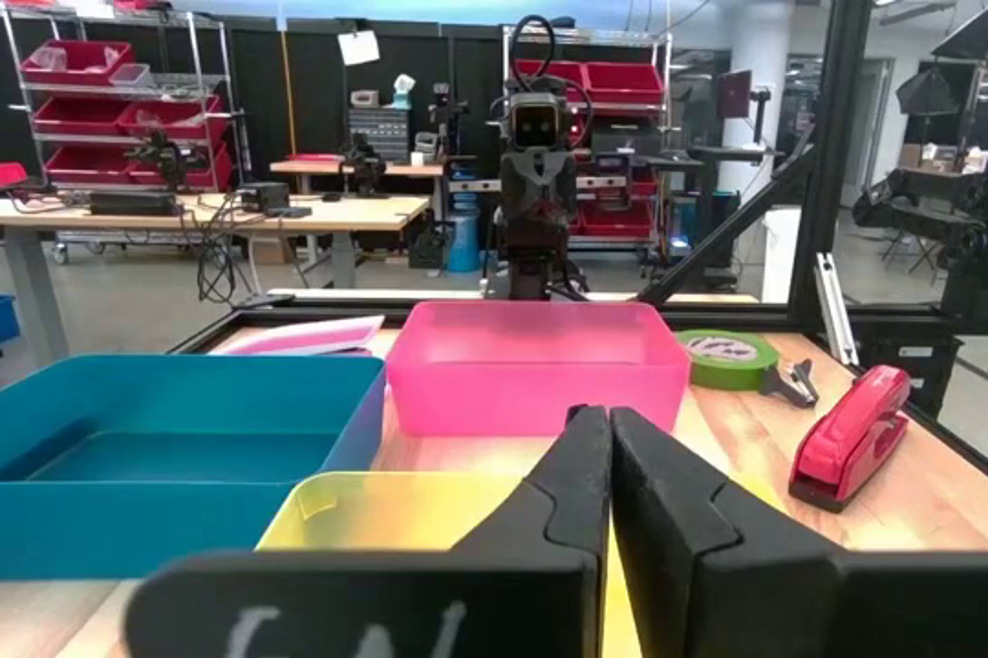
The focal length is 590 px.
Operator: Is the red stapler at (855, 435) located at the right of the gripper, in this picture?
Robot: yes
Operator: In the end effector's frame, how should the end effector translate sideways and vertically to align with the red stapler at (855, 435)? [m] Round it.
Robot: 0.20 metres right and 0.16 metres down
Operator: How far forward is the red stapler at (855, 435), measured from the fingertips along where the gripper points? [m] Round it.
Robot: 0.27 metres
